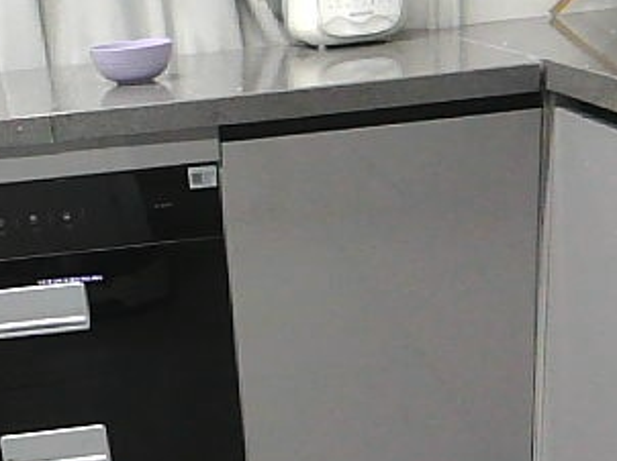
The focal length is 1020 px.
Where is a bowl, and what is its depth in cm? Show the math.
Location: (131, 62)
Endpoints: (96, 66), (169, 57)
Span in the image = sqrt((169 - 96)^2 + (66 - 57)^2) = 74 px
Actual span ≈ 11.3 cm
Depth = focal length * actual span / span in the image = 1020 * 11.3 / 74 = 155.8 cm
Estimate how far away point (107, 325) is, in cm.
151.8
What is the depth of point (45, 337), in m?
1.519
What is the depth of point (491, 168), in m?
1.459
